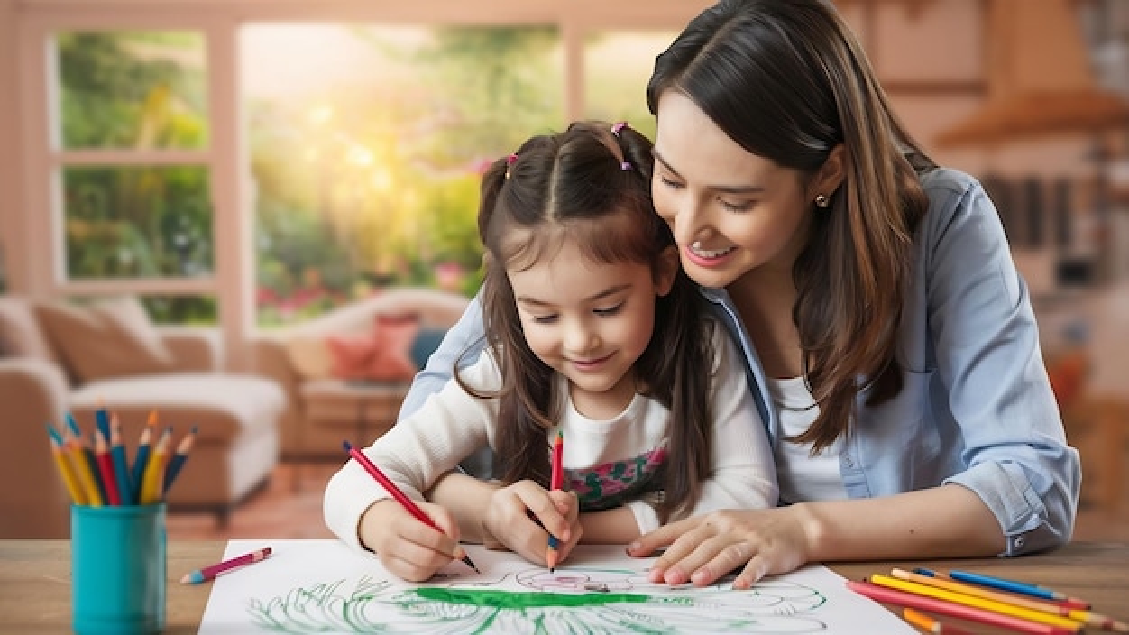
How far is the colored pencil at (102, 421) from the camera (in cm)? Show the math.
Edges: (100, 401), (103, 448)
Actual size across the view: about 3.3 cm
Size in the image = sqrt((103 - 100)^2 + (448 - 401)^2) = 47 px
Focal length: about 1250 px
Depth = focal length * actual size / size in the image = 1250 * 3.3 / 47 = 87.8 cm
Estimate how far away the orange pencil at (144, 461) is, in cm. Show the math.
Edges: (152, 410), (133, 501)
Actual size across the view: about 6.6 cm
Size in the image = sqrt((152 - 133)^2 + (501 - 410)^2) = 93 px
Depth = focal length * actual size / size in the image = 1250 * 6.6 / 93 = 88.7 cm
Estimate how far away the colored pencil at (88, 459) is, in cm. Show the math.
Edges: (65, 415), (102, 505)
Actual size across the view: about 6.8 cm
Size in the image = sqrt((102 - 65)^2 + (505 - 415)^2) = 97 px
Depth = focal length * actual size / size in the image = 1250 * 6.8 / 97 = 87.6 cm
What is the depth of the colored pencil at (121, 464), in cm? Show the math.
Edges: (111, 414), (130, 504)
Actual size across the view: about 6.4 cm
Size in the image = sqrt((130 - 111)^2 + (504 - 414)^2) = 92 px
Depth = focal length * actual size / size in the image = 1250 * 6.4 / 92 = 87.0 cm
